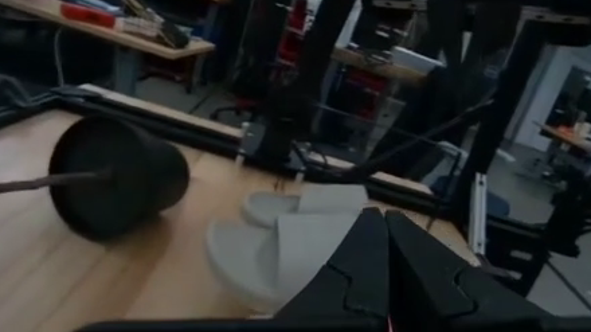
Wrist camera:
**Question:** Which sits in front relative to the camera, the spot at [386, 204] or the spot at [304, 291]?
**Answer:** the spot at [304, 291]

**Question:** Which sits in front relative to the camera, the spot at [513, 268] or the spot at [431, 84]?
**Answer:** the spot at [513, 268]

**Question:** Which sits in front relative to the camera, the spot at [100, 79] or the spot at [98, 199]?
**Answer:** the spot at [98, 199]

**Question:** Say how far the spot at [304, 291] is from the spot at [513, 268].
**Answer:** 35.5 in

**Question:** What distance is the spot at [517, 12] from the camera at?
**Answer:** 12.1 in

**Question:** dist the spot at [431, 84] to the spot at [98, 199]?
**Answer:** 82.2 in

